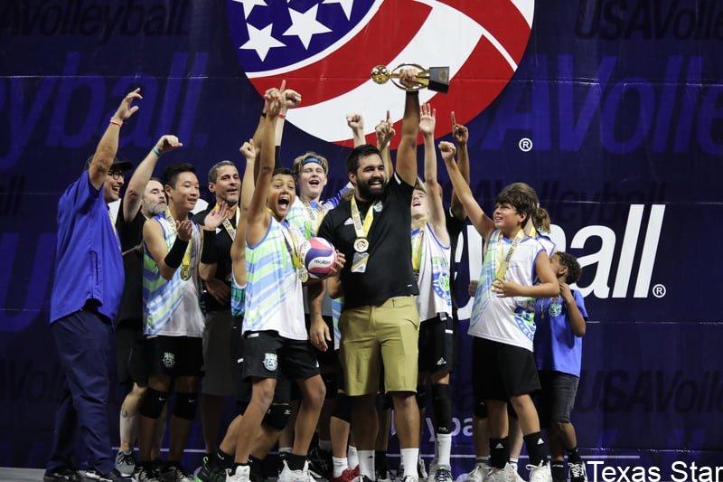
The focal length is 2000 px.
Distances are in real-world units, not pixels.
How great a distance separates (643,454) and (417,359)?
2445 mm

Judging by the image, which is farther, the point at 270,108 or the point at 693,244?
the point at 693,244

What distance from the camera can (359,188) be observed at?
11269 mm

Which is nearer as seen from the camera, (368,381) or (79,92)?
(368,381)

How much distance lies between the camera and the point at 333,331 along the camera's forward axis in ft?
41.5

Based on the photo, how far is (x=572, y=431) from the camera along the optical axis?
12.1m

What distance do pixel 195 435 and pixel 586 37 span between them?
12.6ft

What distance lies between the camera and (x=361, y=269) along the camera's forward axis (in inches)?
436

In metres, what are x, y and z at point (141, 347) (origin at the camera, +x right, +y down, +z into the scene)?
(-1.37, 0.66, 12.43)

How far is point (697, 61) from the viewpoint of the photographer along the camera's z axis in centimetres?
1383

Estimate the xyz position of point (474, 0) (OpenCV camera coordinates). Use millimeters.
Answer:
(788, -1670, 13899)

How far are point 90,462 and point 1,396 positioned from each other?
12.2 ft

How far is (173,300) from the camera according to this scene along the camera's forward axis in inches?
475

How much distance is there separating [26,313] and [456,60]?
11.4 feet

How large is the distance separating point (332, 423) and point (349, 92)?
2932 millimetres

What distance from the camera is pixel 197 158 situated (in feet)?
45.7

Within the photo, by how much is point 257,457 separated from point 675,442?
3.75 metres

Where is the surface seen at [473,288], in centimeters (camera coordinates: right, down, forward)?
(73, 31, 1309)

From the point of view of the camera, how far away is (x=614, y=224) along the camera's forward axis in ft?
44.9

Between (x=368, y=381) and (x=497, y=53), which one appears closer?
(x=368, y=381)

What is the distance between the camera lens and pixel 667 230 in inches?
540
